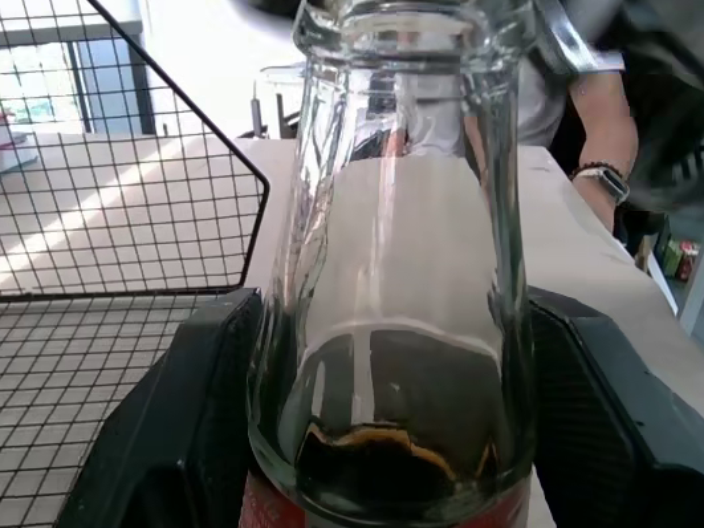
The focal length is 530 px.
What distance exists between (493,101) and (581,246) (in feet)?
1.190

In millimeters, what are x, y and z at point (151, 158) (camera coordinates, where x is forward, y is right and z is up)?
(597, -231, 122)

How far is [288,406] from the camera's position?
2.93 inches

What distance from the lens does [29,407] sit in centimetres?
25.2

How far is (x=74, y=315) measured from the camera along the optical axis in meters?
0.328

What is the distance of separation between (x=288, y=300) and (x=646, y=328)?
0.296 metres

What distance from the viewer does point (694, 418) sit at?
6.3cm

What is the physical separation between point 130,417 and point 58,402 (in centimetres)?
23.1

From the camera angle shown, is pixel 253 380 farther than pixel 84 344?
No

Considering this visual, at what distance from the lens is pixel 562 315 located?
8.0 cm

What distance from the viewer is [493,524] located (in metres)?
0.073

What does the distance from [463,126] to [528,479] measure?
0.172 ft

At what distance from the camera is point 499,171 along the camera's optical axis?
79mm

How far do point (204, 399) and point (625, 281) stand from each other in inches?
13.81

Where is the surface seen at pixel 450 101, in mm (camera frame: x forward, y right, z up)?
(75, 14, 23)

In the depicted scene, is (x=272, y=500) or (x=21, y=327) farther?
(x=21, y=327)

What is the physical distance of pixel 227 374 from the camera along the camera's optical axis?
0.241 feet

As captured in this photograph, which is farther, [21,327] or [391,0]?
[21,327]

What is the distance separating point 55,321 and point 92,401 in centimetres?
9.2

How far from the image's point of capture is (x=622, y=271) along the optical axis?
14.41 inches

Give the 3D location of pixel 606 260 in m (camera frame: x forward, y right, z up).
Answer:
(0.380, 0.181, 0.002)
